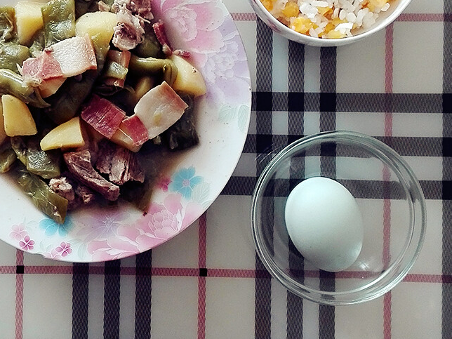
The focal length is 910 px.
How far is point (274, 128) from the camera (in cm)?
56.8
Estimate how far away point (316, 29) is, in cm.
53.3
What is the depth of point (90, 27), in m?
0.512
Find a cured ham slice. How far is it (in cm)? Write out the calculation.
Location: (60, 60)
Edges: (22, 75), (93, 48)
Size in pixels = √((93 − 22)² + (75 − 48)²) = 76 px
True size ≈ 4.1 cm
Distance = focal length × true size / size in pixels = 910 × 4.1 / 76 = 49.1 cm
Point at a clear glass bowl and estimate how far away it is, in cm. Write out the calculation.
Location: (375, 204)
Edges: (260, 161), (413, 262)
Size in pixels = √((413 − 260)² + (262 − 161)²) = 183 px
True size ≈ 11.3 cm
Distance = focal length × true size / size in pixels = 910 × 11.3 / 183 = 56.2 cm
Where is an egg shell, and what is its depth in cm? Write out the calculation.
Location: (324, 223)
Edges: (306, 179), (344, 269)
Size in pixels = √((344 − 306)² + (269 − 179)²) = 98 px
True size ≈ 5.7 cm
Distance = focal length × true size / size in pixels = 910 × 5.7 / 98 = 52.9 cm
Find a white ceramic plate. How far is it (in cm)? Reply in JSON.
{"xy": [182, 29], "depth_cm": 52.0}
